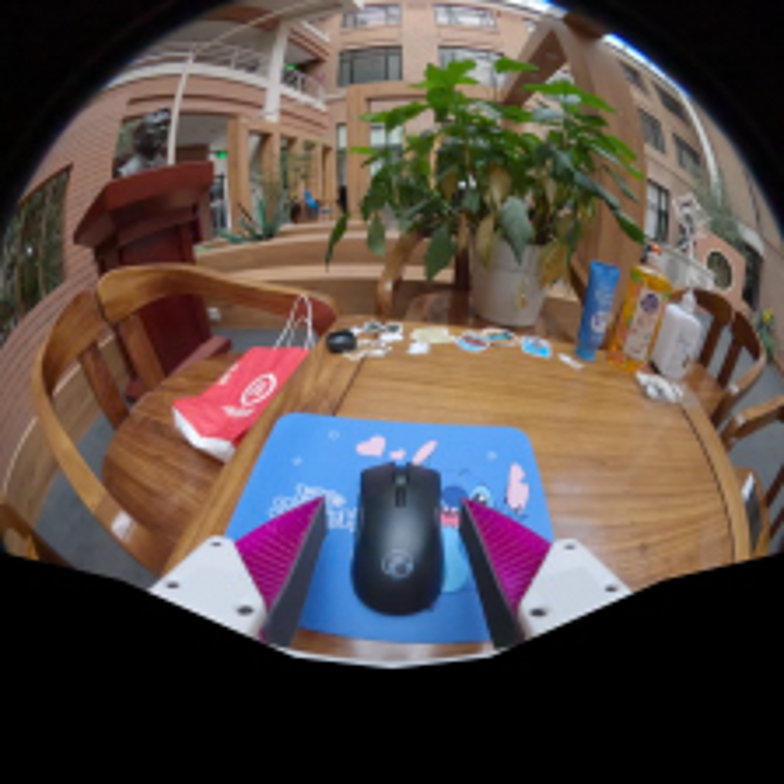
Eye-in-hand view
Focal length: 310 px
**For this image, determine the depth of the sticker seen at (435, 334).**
about 476 millimeters

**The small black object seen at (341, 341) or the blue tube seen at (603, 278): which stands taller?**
the blue tube

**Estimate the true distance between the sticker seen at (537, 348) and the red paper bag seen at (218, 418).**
about 556 millimeters

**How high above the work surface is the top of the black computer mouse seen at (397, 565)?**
about 38 millimeters

